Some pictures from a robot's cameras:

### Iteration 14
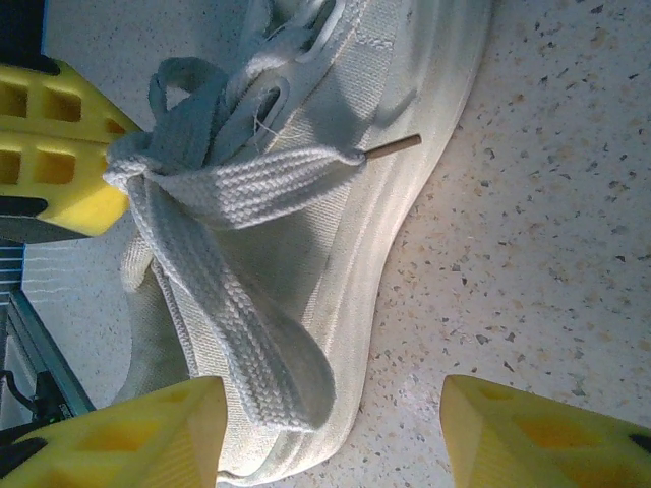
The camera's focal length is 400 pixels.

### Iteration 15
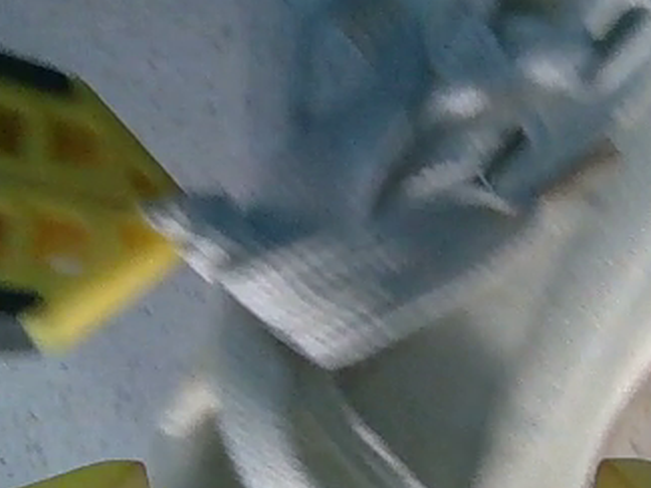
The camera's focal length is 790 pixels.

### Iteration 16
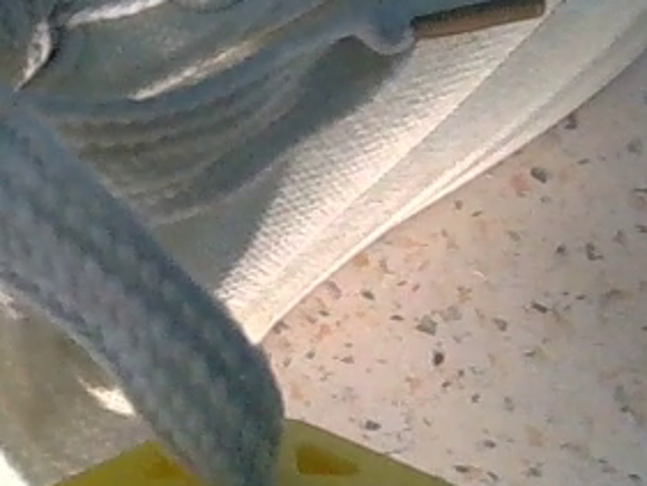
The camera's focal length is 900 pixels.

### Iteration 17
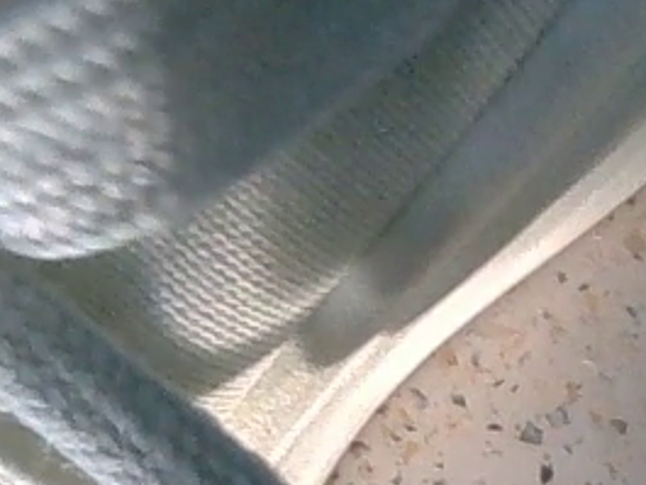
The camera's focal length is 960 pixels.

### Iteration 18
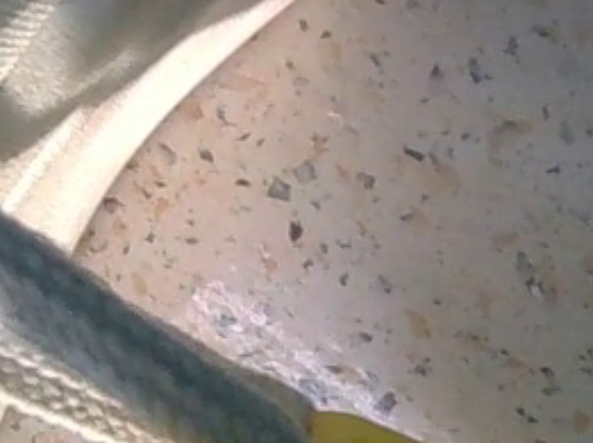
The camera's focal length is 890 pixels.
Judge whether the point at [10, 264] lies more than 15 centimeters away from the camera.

Nope

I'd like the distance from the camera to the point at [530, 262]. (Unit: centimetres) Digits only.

10.3

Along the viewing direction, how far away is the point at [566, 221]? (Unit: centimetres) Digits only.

10.0

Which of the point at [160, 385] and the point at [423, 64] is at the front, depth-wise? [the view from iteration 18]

point at [160, 385]

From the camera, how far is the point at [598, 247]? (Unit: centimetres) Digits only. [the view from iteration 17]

12.1

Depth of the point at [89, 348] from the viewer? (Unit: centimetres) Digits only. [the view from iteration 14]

39.2

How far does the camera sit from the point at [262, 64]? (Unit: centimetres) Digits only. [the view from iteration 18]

11.3

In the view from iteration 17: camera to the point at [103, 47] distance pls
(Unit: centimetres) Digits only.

7.1

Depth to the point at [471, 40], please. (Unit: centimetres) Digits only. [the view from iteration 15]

15.7

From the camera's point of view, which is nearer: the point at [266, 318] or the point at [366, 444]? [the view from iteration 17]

point at [266, 318]

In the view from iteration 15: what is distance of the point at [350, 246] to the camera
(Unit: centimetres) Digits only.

12.8

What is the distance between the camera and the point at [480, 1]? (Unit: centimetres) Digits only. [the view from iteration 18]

10.0

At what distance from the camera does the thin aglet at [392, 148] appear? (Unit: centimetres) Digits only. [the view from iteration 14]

12.1

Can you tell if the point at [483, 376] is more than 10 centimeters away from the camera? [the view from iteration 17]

Yep

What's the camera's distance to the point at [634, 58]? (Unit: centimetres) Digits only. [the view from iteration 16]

14.4

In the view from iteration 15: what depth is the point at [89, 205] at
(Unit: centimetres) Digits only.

15.0

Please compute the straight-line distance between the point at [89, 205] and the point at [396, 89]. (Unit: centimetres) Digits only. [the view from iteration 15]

6.3

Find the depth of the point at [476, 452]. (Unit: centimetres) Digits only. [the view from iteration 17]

12.8

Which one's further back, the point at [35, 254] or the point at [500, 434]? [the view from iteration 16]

point at [500, 434]

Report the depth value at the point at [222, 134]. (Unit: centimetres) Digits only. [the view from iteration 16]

11.2

